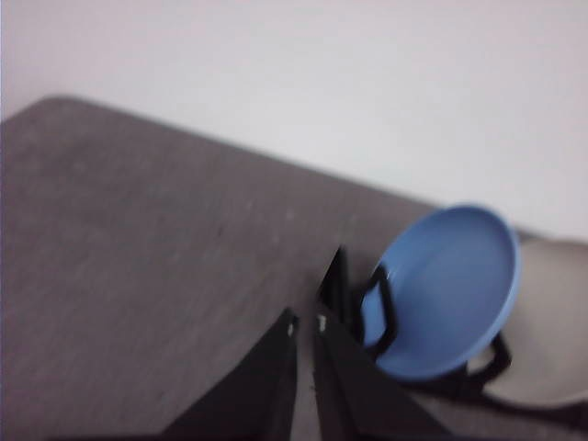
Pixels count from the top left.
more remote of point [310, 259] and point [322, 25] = point [322, 25]
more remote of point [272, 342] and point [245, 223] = point [245, 223]
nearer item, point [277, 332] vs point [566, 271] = point [277, 332]
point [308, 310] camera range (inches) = 19.6
